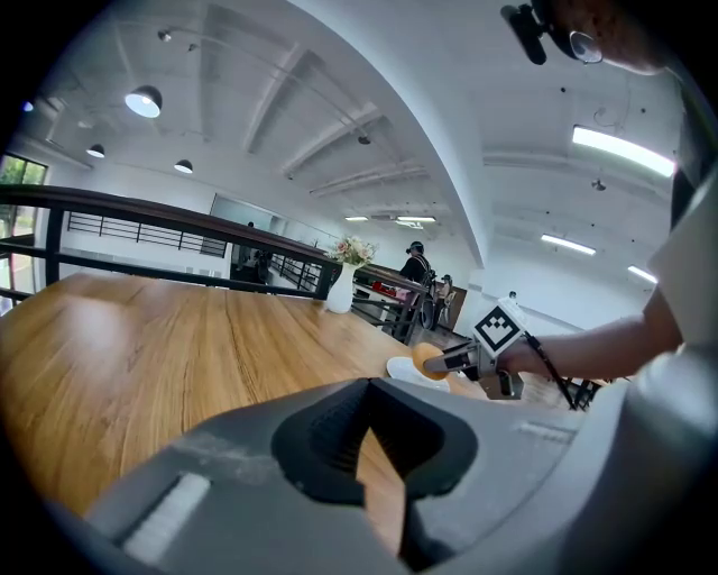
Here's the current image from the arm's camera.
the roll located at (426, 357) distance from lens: 32.5 cm.
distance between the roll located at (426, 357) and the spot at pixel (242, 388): 33.0 cm.
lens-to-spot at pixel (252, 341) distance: 29.9 cm.
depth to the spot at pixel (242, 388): 18.7 cm.
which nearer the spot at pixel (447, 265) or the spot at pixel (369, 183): The spot at pixel (369, 183).
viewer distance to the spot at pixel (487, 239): 364.5 cm.
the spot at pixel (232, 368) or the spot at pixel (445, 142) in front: The spot at pixel (232, 368).
